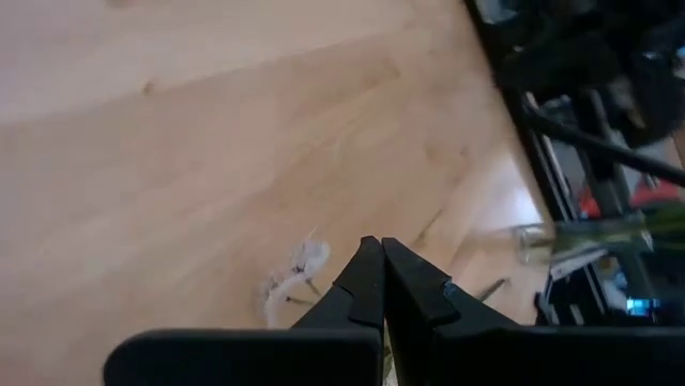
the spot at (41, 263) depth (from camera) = 13.9cm.
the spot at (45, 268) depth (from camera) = 13.9cm.
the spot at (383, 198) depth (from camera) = 29.8cm.
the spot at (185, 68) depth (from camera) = 19.9cm.
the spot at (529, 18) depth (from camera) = 52.3cm.
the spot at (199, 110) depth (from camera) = 19.9cm.
